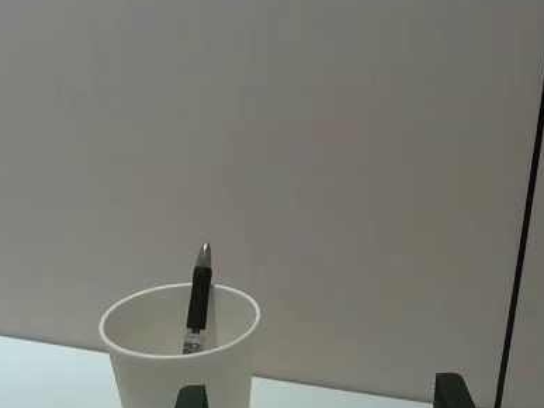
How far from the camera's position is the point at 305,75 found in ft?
1.190

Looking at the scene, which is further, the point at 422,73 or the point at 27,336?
the point at 27,336

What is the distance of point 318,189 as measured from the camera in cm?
38.3

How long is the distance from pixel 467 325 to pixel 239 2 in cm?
26.7

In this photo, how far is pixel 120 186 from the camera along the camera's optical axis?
42.7 centimetres

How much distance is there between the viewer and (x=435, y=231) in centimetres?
36.6

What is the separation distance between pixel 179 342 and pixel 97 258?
14.2 centimetres

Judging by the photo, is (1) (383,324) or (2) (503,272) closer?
(2) (503,272)

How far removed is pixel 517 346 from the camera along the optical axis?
1.217 ft

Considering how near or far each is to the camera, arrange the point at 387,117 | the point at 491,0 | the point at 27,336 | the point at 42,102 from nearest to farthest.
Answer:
the point at 491,0, the point at 387,117, the point at 42,102, the point at 27,336

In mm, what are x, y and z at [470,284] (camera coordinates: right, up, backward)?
(136, -56, -369)

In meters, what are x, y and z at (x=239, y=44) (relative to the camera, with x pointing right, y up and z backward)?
(-0.021, 0.104, -0.369)

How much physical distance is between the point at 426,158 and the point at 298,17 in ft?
0.395

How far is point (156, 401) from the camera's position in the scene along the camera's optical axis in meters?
0.280

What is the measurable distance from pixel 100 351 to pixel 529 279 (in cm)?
34.7

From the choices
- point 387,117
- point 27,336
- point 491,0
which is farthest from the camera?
point 27,336

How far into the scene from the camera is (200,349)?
1.086 feet

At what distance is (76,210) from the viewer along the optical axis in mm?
444

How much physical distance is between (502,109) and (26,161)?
0.350 meters

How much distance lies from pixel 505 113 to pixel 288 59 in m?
0.140

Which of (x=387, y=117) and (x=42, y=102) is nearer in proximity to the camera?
(x=387, y=117)

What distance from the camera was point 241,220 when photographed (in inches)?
16.01

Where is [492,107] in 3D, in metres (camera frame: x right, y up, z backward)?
(0.135, 0.059, -0.334)
